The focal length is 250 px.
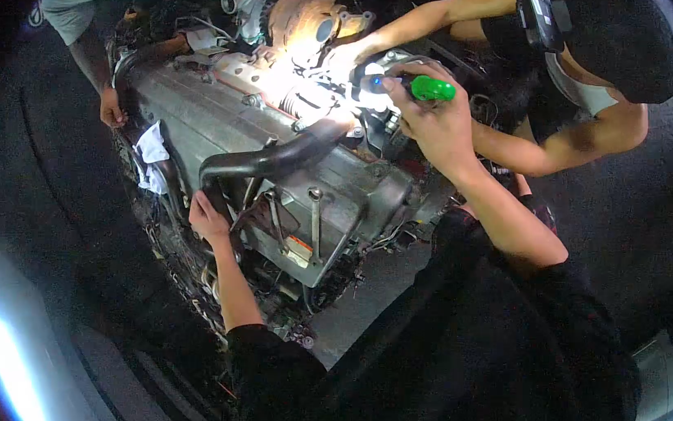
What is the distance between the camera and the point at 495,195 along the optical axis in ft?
0.81

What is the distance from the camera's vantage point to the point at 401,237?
3.164 ft

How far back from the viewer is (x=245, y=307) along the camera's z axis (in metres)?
0.44

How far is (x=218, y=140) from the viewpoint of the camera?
46.0cm

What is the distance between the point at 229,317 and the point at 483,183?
1.534 feet

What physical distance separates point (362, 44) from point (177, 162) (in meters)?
0.57

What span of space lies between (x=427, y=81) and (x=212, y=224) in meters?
0.46

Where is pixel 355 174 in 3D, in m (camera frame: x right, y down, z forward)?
(0.035, -0.068, 0.470)

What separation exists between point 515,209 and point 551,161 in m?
0.27

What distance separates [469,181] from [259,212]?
401mm

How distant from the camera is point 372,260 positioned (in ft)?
5.28

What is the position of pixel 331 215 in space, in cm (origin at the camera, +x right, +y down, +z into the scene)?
(-0.8, 0.8, 43.5)

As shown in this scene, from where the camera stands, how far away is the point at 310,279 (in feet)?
1.93

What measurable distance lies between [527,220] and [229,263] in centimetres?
51.8

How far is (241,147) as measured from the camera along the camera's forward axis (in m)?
0.47

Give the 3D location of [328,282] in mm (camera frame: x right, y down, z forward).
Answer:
(-49, 406, 1376)

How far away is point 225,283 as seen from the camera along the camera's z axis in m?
0.45

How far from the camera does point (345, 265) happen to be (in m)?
1.44
